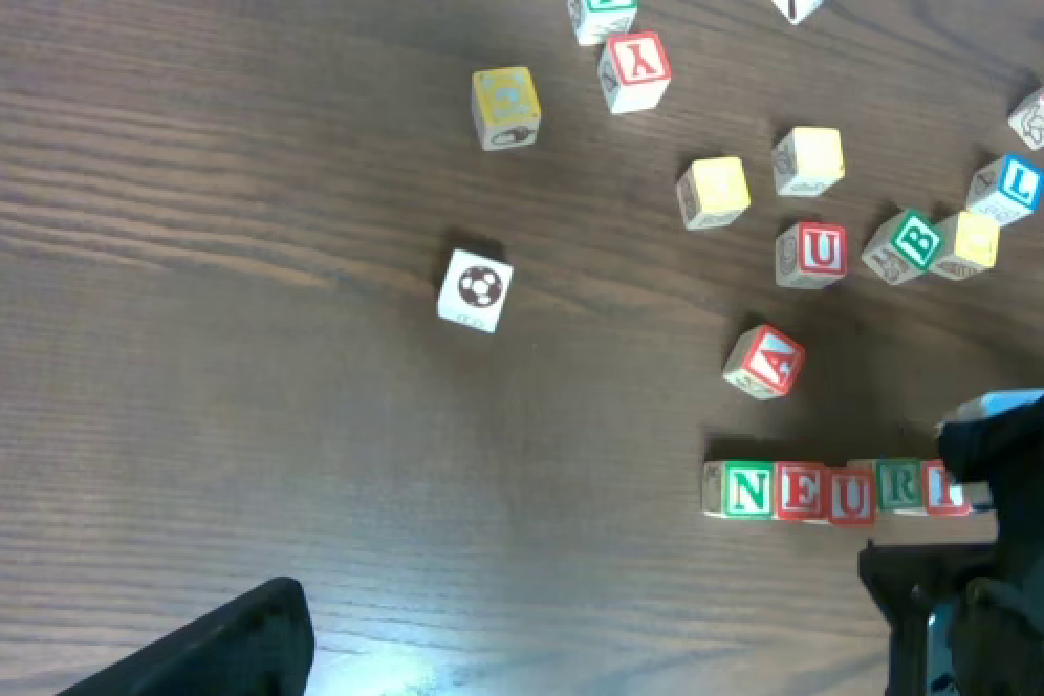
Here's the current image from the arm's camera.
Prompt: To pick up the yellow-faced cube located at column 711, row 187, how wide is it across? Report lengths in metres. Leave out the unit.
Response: 0.038

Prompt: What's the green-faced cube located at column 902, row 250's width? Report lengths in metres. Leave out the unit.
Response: 0.037

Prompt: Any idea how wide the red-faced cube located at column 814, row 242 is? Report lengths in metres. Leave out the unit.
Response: 0.039

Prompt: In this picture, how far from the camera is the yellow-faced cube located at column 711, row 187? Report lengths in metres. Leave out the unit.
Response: 0.378

